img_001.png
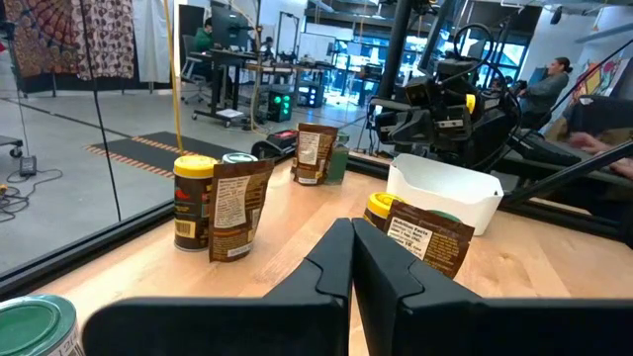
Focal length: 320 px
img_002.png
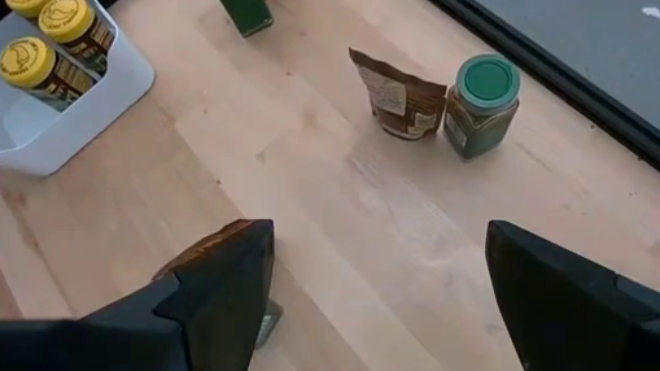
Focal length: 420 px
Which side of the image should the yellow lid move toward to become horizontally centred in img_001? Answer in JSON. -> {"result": "right"}
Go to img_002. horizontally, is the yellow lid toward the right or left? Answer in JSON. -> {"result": "left"}
